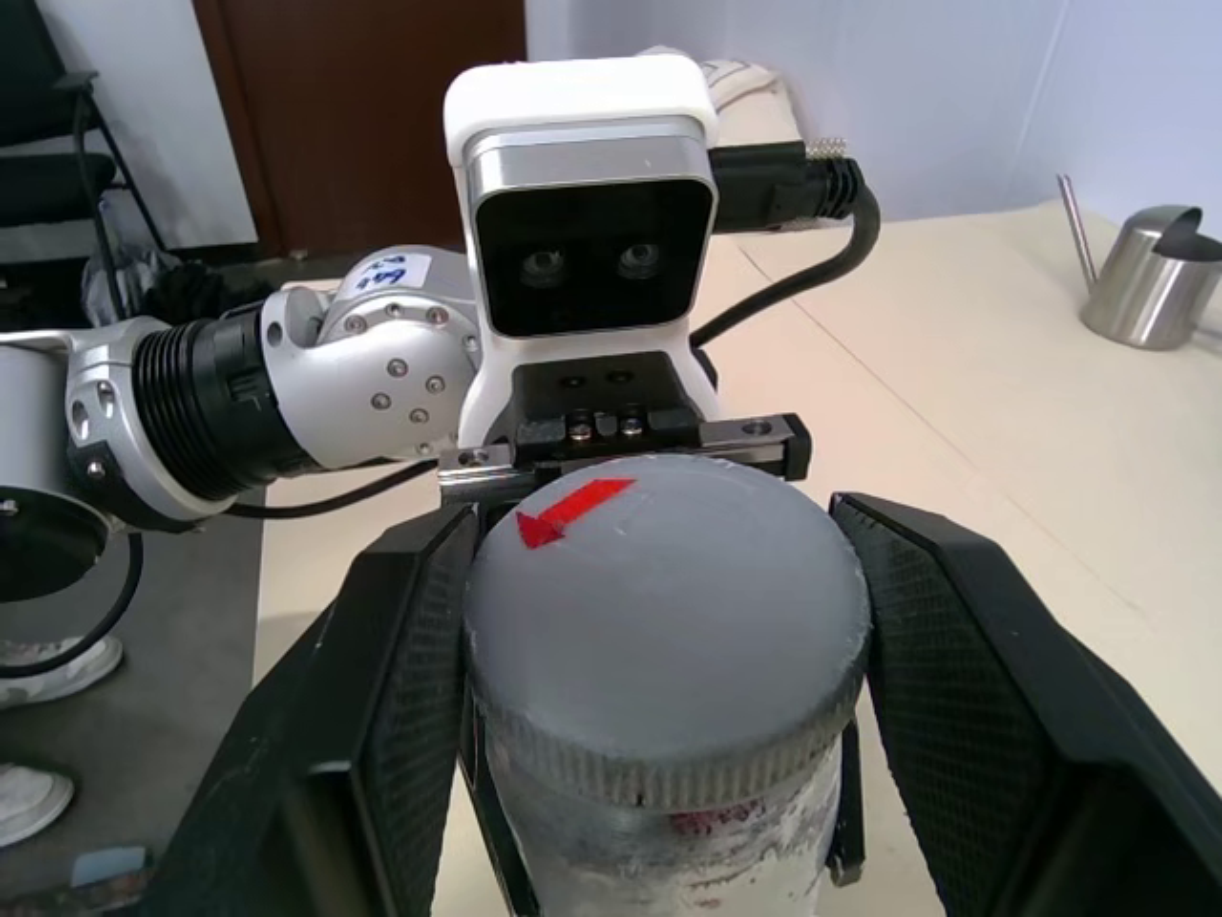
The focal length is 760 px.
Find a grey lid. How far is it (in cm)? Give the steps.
Location: (669, 654)
Opposite edges: (468, 632), (867, 632)
Size in the image = 867 - 468 = 399 px
True size: about 4.5 cm
Distance from the camera = focal length * true size / size in the image = 760 * 4.5 / 399 = 8.6 cm
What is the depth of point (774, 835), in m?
0.09
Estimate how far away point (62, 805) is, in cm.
99.8
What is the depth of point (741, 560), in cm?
9.2
